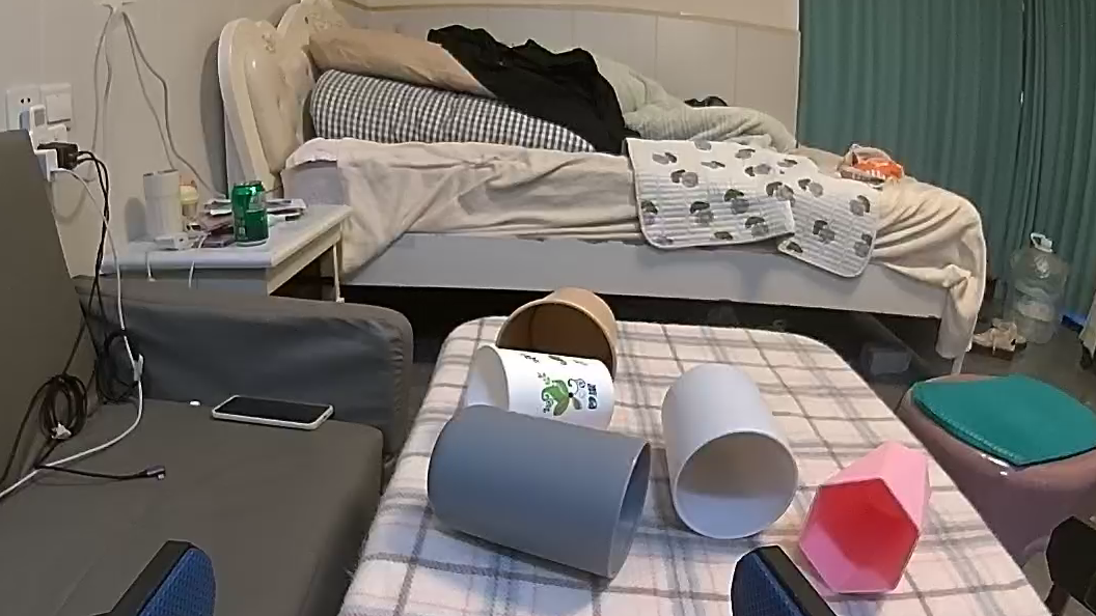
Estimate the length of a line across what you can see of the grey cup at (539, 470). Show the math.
Real span ~ 6.5 cm
Edge pixels: (519, 550), (553, 421)
Span in pixels = sqrt((553 - 519)**2 + (550 - 421)**2) = 133 px
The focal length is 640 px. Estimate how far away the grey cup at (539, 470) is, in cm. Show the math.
Distance from the camera = focal length * real span / span in pixels = 640 * 6.5 / 133 = 31.3 cm
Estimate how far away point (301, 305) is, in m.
0.897
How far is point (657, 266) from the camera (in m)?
1.513
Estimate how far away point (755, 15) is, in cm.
248.9
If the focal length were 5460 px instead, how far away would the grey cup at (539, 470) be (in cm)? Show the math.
Distance from the camera = focal length * real span / span in pixels = 5460 * 6.5 / 133 = 266.8 cm
